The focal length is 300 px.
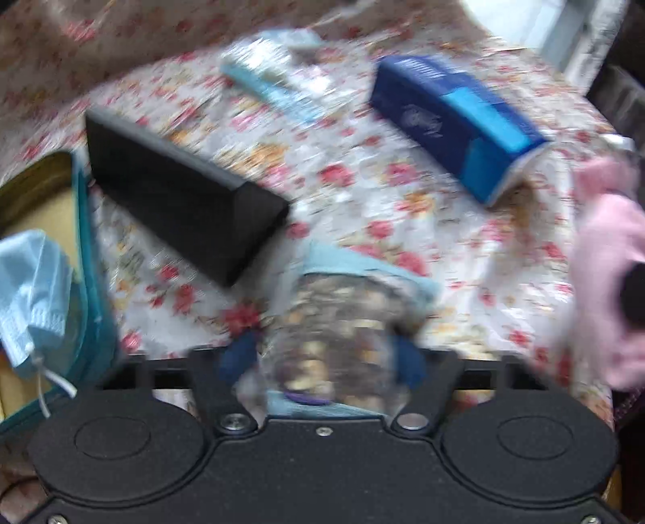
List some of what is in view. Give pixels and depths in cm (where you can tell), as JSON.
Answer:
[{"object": "blue face mask", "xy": [32, 282]}, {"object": "black wedge-shaped case", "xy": [182, 210], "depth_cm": 14.4}, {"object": "teal tin", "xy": [93, 290], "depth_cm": 13.7}]

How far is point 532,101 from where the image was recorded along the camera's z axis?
382 mm

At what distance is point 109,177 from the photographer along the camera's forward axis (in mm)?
167

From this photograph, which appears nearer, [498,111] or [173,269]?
[173,269]

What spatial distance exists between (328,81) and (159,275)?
0.912 ft

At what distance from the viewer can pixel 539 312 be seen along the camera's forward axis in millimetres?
185

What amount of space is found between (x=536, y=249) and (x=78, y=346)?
0.337 meters

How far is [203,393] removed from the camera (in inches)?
2.68

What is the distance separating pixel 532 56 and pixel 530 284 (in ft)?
1.876

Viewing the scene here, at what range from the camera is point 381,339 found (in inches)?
4.70

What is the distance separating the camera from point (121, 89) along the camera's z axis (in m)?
0.285

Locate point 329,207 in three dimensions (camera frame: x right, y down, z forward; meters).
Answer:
(0.002, -0.039, 0.213)

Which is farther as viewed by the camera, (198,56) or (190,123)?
(198,56)

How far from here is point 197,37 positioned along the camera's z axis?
32.3 centimetres

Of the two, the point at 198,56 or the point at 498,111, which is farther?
the point at 198,56

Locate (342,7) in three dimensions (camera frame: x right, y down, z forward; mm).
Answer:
(26, -404, 347)

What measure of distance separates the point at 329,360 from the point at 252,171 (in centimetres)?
16.6

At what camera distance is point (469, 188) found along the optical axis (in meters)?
0.228
